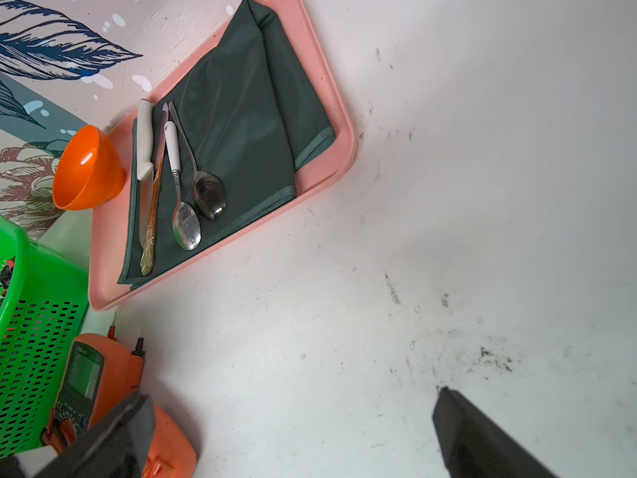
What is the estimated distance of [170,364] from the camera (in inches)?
11.30

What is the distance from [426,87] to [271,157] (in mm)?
139

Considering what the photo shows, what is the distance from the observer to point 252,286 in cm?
26.6

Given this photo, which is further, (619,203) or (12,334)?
(12,334)

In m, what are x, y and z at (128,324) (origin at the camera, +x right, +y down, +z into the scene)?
(-0.226, 0.095, 0.330)

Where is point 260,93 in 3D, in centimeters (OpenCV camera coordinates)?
(-5.9, -13.8, 29.4)

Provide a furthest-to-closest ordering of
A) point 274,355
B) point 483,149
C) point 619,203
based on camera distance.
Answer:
point 274,355 → point 483,149 → point 619,203

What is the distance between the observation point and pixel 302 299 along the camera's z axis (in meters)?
0.24

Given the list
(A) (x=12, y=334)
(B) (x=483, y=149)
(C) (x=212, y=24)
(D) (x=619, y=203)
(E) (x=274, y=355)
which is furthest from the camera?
(C) (x=212, y=24)

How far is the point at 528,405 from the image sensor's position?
0.17m

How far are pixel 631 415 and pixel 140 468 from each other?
215 mm

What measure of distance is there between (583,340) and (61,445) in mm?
419

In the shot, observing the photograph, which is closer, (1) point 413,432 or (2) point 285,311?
(1) point 413,432

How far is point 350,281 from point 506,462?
162mm

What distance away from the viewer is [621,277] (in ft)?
0.55

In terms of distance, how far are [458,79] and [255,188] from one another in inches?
7.20

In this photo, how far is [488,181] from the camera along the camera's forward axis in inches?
8.09

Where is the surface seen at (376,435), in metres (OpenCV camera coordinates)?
(0.037, 0.119, 0.197)

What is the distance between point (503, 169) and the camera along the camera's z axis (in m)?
0.20

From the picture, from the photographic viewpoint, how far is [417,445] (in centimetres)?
18.6

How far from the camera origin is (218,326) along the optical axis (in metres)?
0.27

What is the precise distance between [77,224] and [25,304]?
18.5 centimetres

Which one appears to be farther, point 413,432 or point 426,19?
point 426,19
